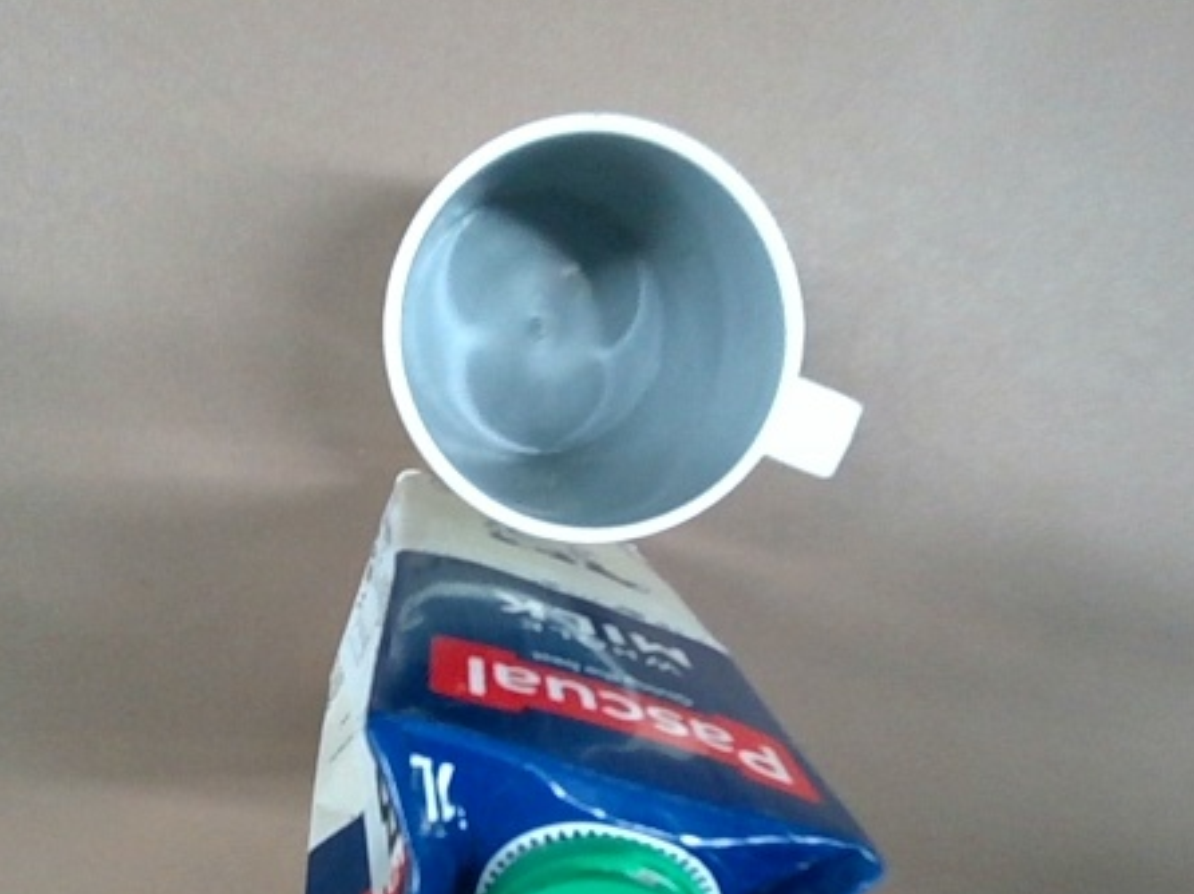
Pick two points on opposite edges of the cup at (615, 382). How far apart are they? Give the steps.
Real size ≈ 8.0 cm
Opposite edges: (529, 127), (665, 528)
Apparent size = sqrt((665 - 529)^2 + (528 - 127)^2) = 423 px
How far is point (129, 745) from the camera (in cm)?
31.1
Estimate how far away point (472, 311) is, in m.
0.288
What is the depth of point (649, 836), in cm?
12.3
